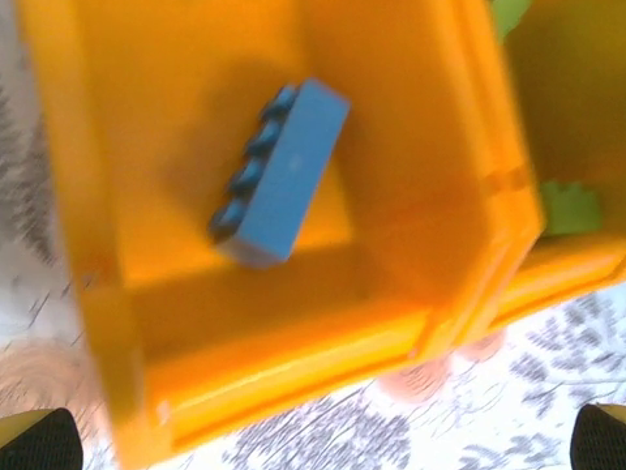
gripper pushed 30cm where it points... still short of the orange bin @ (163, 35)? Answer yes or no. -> no
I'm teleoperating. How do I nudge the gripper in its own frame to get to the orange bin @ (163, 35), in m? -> 0.060 left, then 0.059 up, then 0.137 forward
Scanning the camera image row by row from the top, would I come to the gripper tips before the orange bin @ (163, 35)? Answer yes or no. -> no
